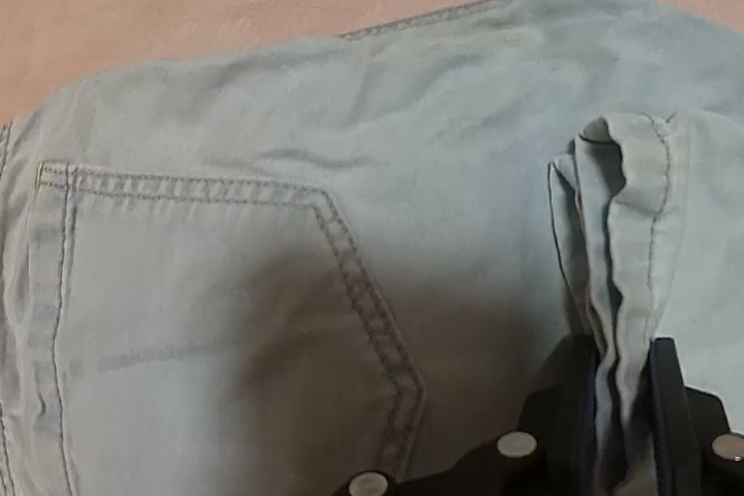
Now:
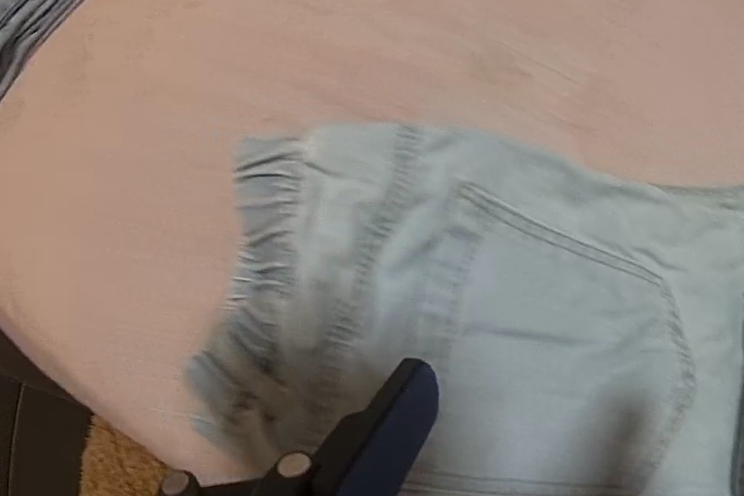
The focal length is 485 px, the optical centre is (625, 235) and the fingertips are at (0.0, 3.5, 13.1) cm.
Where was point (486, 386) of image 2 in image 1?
[111, 448]
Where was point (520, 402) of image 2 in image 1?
[153, 462]
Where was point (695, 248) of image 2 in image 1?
[411, 114]
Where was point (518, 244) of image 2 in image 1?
[109, 219]
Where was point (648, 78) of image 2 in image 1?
out of view
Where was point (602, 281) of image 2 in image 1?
[214, 232]
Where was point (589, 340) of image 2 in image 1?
[213, 342]
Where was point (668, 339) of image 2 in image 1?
[341, 307]
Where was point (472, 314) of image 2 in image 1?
[76, 346]
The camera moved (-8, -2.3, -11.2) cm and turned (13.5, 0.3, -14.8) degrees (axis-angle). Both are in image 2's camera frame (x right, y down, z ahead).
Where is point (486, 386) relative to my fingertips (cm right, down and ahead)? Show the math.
Same point in image 1: (111, 448)
Lens distortion: too large to triangulate
Depth by eye ≈ 15.5 cm
Right of the camera ≈ -4.7 cm
Down from the camera ≈ 5.1 cm
Offset = (right, down, depth) - fingertips = (-4.7, 5.1, 15.5) - (0.0, 3.5, 13.1) = (-4.7, 1.6, 2.4) cm
Is that point where the fingertips would close? no
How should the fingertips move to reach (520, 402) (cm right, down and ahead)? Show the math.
Same point in image 1: (153, 462)
Lens distortion: too large to triangulate
Depth by eye ≈ 15.9 cm
Right of the camera ≈ -3.7 cm
Down from the camera ≈ 5.8 cm
Offset = (right, down, depth) - fingertips = (-3.7, 5.8, 15.9) - (0.0, 3.5, 13.1) = (-3.7, 2.3, 2.8) cm
Is that point where the fingertips would close? no
